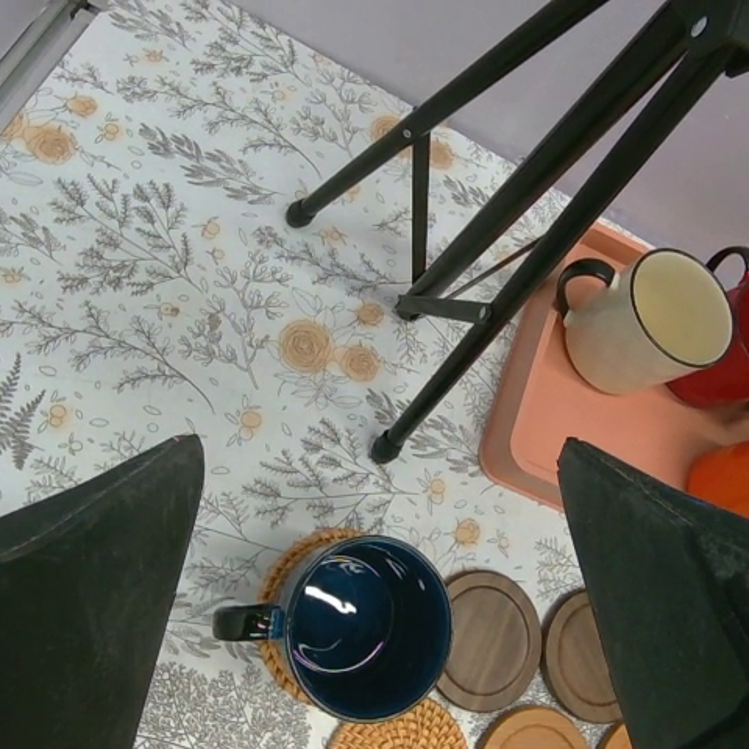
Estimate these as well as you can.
Prompt: How far left or right should I steer the arm to line up with the pink tray located at (543, 406)? No need to be exact. Reply in plain English.
Response: 12 centimetres to the right, roughly.

Prompt: How far is the woven coaster located at (428, 726) laterally from where the fingertips are? No need to be exact. Reply in plain English.
Response: I'd say 3 centimetres to the right.

Prompt: How far must you still advance to be level with the pink tray located at (543, 406)? No need to be exact. Reply in plain English.
Response: Still 20 centimetres.

Prompt: fingers to the navy blue cup located at (359, 620) how far
No need to be exact. Reply in plain English.
Response: I'd put it at 27 centimetres.

Prompt: How far off is the dark brown coaster located at (495, 656) from whoever took this picture? No need to be exact. Reply in plain English.
Response: 41 centimetres.

Prompt: How far is the dark brown coaster located at (495, 656) laterally from where the fingertips are? No need to be exact. Reply in plain English.
Response: From here, 7 centimetres to the right.

